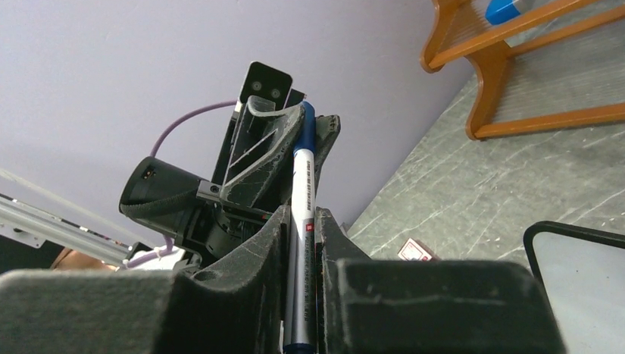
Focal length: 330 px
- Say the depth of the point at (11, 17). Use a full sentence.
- Seen from the camera, the point at (11, 17) lies at a depth of 557 mm.
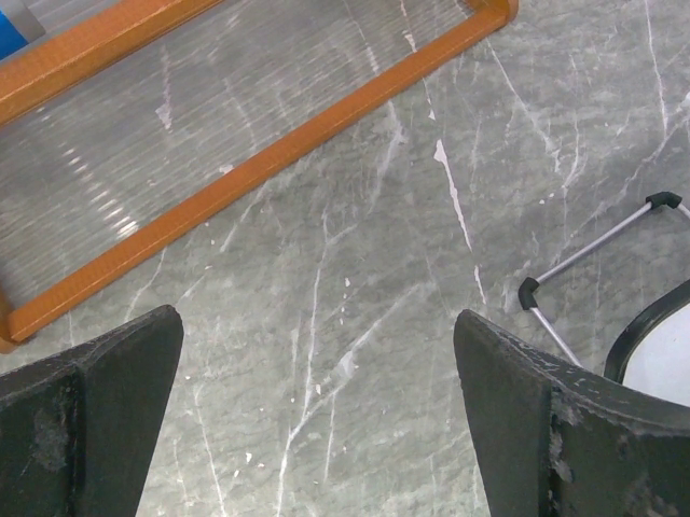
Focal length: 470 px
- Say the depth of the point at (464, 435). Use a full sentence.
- Seen from the camera, the point at (464, 435) lies at a depth of 331 mm.
